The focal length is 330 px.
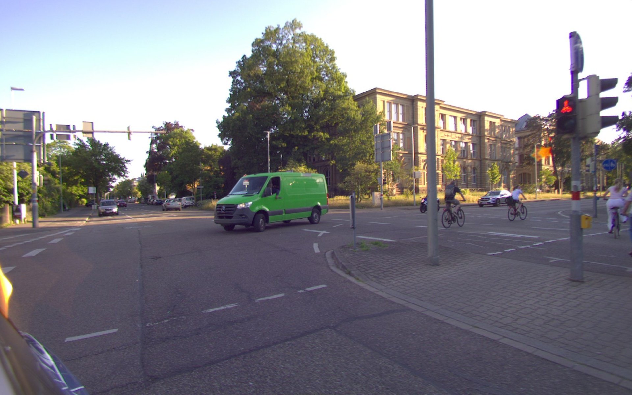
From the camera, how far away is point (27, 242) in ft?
39.3

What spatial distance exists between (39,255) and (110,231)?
6.73 meters

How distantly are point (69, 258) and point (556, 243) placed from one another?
494 inches

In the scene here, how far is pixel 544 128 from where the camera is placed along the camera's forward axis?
74.5 m

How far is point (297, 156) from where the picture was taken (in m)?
44.0

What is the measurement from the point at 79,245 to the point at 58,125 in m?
12.7

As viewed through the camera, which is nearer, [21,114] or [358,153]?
[21,114]

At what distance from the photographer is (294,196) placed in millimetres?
14165

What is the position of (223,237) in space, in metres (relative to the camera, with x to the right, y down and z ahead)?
(-3.06, 1.38, 11.40)

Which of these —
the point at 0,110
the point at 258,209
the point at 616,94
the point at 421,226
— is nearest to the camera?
the point at 616,94

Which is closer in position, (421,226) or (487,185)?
(421,226)

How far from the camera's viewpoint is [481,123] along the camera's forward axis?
6313 cm

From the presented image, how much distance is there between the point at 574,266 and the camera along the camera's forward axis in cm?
604

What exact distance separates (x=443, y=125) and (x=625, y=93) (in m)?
57.5

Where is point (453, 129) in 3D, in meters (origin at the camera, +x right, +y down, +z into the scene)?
(25.80, -11.79, 59.61)

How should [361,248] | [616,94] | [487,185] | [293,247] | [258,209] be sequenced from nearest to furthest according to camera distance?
[616,94] → [361,248] → [293,247] → [258,209] → [487,185]

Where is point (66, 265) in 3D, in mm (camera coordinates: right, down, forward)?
(-5541, 1510, 7439)

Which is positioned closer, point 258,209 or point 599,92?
point 599,92

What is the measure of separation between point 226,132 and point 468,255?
137ft

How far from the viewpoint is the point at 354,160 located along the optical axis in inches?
1469

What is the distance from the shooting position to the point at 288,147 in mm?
47122

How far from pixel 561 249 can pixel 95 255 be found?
11482 mm

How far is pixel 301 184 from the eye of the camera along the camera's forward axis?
1464 cm
